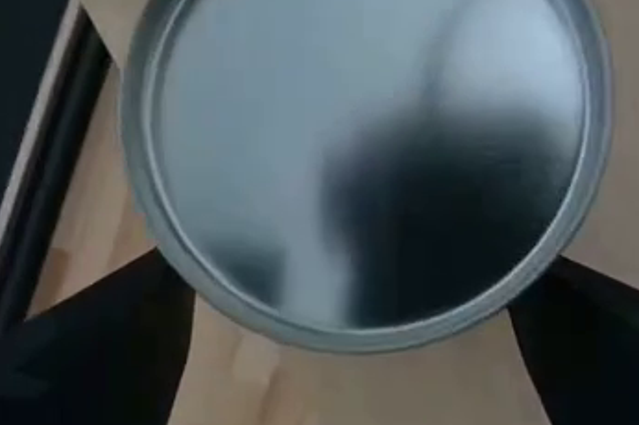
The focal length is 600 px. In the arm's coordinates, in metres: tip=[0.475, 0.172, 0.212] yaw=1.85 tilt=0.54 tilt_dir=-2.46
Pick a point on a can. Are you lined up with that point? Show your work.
Can: at (361, 91)
Where the gripper would land: (364, 274)
Error right in the image ≈ 0.005 m
Error up in the image ≈ 0.026 m
Image right, in the arm's axes = (cos(yaw), sin(yaw)) = (cos(1.85), sin(1.85)) = (-0.276, 0.961)
Image up, in the arm's axes = (-sin(yaw), cos(yaw)) = (-0.961, -0.276)
Move = error right · image right + error up · image up = 0.005 · (-0.276, 0.961) + 0.026 · (-0.961, -0.276) = (-0.026, -0.002) m
New position = tip + move = (0.475, 0.172) + (-0.026, -0.002) = (0.449, 0.170) m
Distance to move = √((-0.026)² + (-0.002)²) = 0.026 m
Lined up (within 0.02 m)? 0.026 ≥ 0.02, so no
